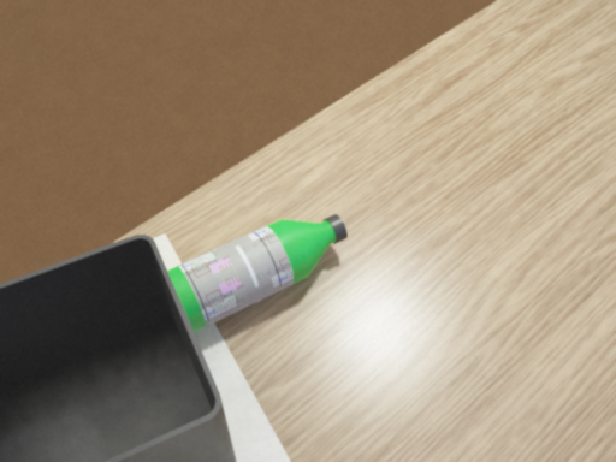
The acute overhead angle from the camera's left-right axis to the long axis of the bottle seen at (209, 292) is 30°.
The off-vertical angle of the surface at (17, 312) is 0°.
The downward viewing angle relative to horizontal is 55°.
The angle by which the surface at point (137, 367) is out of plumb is 90°.
